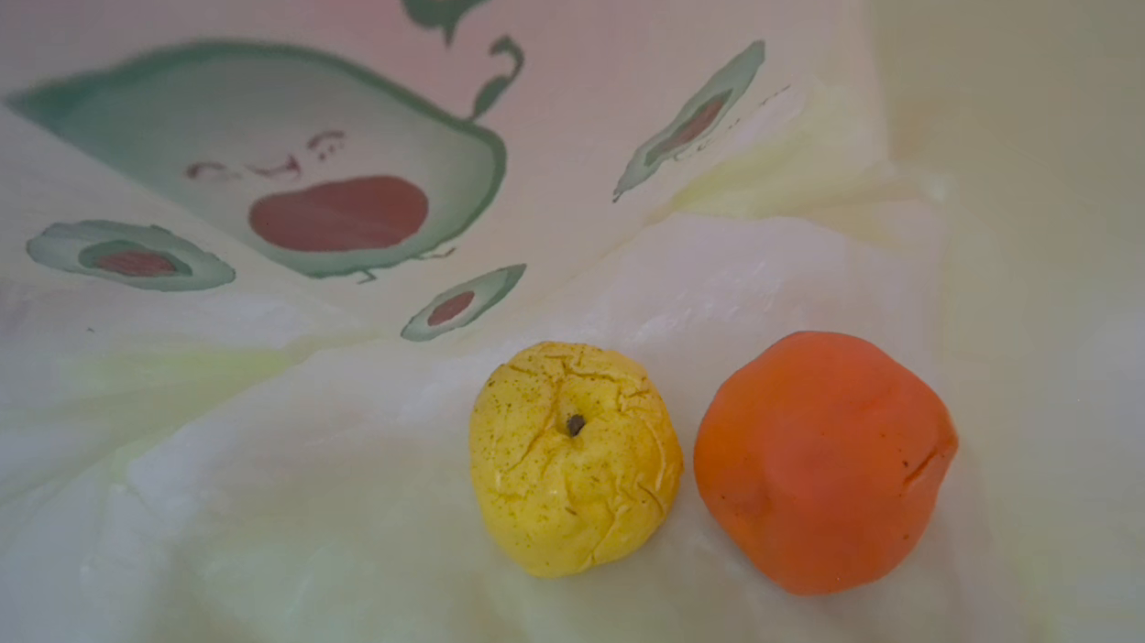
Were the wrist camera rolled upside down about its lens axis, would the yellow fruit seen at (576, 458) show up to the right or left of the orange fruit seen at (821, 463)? right
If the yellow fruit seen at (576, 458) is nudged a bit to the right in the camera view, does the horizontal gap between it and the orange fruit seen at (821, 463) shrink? yes
